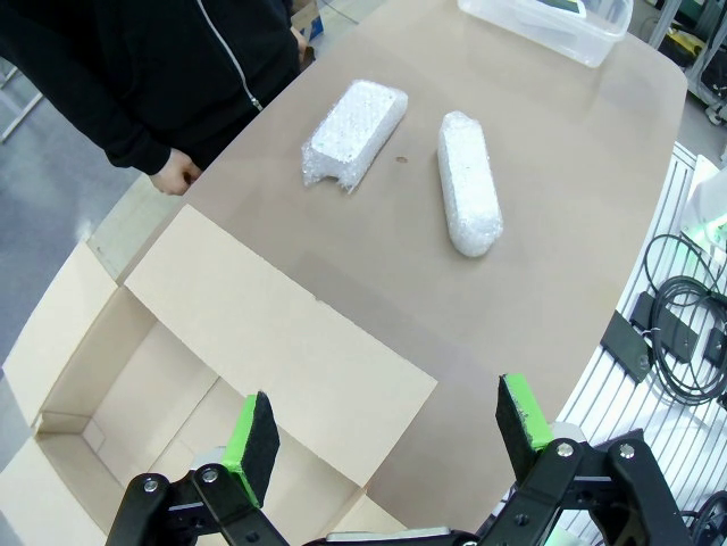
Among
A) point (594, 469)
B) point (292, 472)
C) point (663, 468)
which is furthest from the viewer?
point (663, 468)

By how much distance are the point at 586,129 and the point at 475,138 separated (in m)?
0.240

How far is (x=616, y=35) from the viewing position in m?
0.481

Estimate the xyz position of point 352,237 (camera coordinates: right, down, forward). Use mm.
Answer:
(-13, -52, 530)

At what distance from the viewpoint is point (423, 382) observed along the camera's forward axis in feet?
1.199

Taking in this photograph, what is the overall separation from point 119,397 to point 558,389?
57.5 centimetres

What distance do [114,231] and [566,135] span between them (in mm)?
1774

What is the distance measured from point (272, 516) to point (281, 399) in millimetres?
183

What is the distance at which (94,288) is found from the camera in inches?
16.72

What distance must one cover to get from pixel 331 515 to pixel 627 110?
2.492 feet

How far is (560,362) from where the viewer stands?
0.458m

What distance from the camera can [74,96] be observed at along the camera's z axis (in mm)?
451

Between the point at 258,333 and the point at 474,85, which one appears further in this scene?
the point at 474,85

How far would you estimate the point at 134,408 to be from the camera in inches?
18.73

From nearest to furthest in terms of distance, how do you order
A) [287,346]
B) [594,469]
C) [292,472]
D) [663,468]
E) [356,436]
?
[594,469]
[356,436]
[287,346]
[292,472]
[663,468]

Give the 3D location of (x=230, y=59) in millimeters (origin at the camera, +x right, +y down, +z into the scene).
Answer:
(-210, -344, 563)

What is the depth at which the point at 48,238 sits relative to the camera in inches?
64.55

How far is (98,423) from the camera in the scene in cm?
47.1

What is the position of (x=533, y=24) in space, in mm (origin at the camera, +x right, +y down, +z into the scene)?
(296, -439, 574)

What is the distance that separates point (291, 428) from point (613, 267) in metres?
0.453

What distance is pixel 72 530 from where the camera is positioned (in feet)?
1.069

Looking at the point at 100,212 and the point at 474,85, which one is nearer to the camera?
the point at 474,85

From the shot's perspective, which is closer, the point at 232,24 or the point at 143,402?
the point at 143,402
